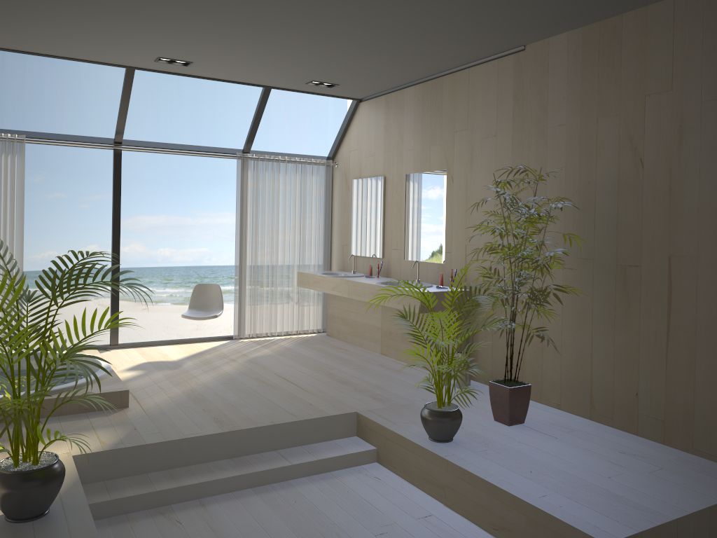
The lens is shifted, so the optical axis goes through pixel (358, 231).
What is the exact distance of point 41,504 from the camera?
268 cm

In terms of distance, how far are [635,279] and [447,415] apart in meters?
1.52

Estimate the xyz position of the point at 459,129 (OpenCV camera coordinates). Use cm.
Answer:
(90, -92, 554)

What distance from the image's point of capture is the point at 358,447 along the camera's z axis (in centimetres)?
415

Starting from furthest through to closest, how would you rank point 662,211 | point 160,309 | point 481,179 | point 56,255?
point 160,309 → point 56,255 → point 481,179 → point 662,211

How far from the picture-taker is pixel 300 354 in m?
6.27

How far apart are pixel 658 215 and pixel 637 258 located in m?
0.31

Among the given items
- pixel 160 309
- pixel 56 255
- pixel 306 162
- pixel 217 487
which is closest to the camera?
pixel 217 487

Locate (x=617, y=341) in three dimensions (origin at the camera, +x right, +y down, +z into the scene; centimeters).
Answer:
(172, 73, 412)

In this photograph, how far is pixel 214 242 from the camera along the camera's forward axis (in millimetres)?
16907

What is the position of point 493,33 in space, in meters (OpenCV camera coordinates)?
(1.00, -1.47, 4.60)

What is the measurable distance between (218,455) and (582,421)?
2448mm

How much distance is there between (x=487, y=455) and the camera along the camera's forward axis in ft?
11.7

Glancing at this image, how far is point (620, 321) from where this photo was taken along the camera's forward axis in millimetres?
4102

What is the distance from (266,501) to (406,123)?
155 inches

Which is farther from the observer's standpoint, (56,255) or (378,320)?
(56,255)

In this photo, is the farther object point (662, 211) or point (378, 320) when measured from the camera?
point (378, 320)

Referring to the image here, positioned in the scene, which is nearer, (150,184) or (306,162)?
(306,162)

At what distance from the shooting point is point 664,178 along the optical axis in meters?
3.84

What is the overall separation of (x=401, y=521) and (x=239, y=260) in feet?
13.5

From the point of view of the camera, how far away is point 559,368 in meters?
4.53

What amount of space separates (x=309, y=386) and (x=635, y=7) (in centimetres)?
363

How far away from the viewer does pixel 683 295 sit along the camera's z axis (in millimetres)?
3729
